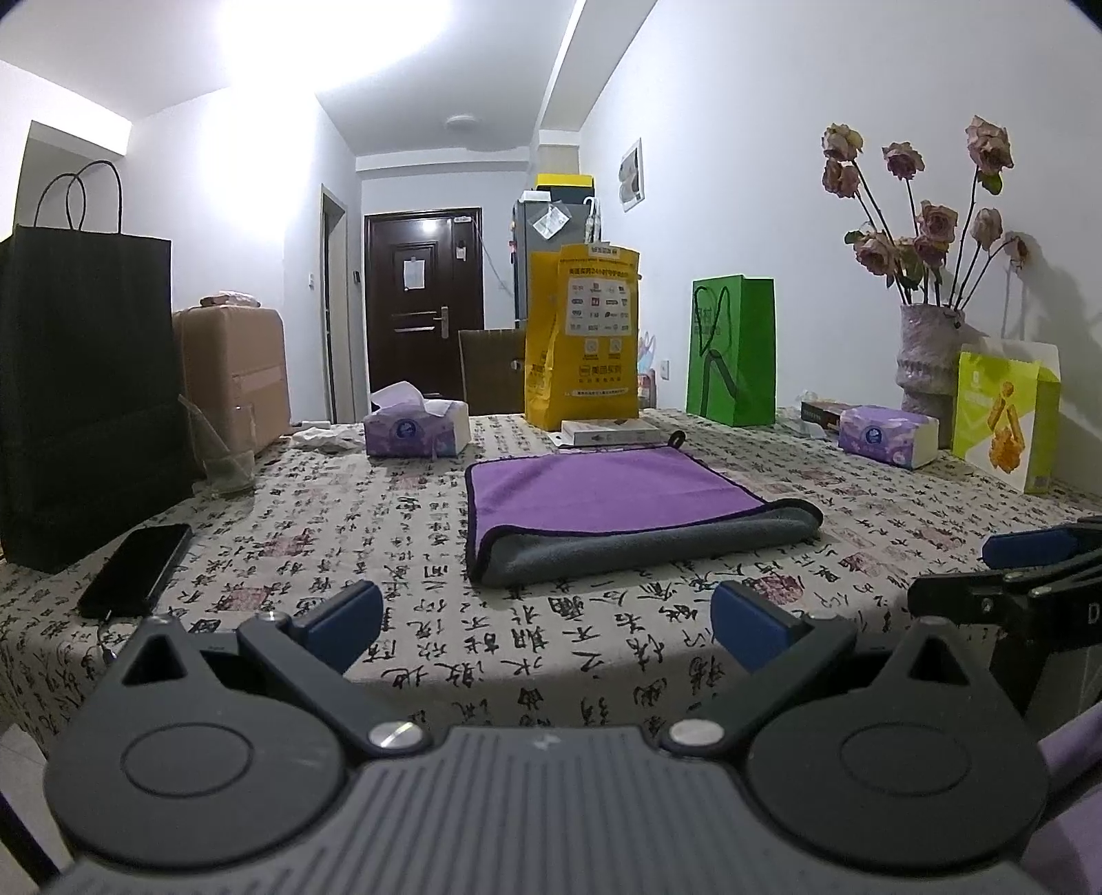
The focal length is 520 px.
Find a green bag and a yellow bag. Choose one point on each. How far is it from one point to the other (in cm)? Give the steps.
Green bag: pixel (734, 348), depth ≈ 85.7 cm
Yellow bag: pixel (583, 338), depth ≈ 81.2 cm
Offset across the image ≈ 27.3 cm
Depth offset = 85.7 - 81.2 = 4.5 cm
Distance = √(offset across the image² + depth offset²) = √(27.3² + 4.5²) = 27.7 cm
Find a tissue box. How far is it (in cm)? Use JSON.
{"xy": [417, 427], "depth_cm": 68.7}
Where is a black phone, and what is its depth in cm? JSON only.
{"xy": [135, 569], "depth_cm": 31.7}
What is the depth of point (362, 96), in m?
2.901
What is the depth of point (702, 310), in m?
0.934
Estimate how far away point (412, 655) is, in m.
0.267
